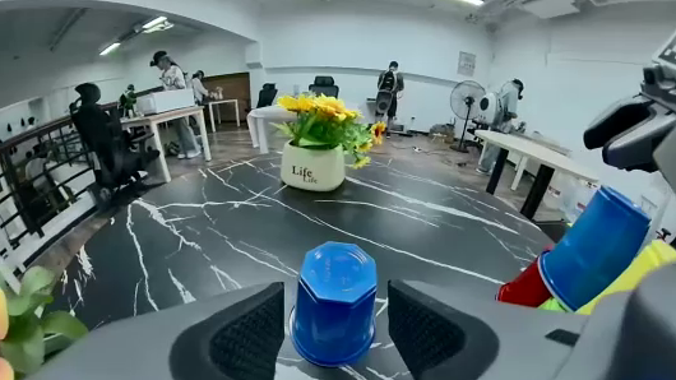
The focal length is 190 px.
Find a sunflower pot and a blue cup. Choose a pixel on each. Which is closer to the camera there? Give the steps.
Sunflower pot: pixel (305, 168), depth ~ 34.0 cm
Blue cup: pixel (333, 314), depth ~ 9.1 cm
Compare the depths: 9.1 < 34.0
Closer to the camera: blue cup
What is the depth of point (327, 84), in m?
3.095
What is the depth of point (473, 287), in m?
0.183
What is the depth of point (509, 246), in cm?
23.8
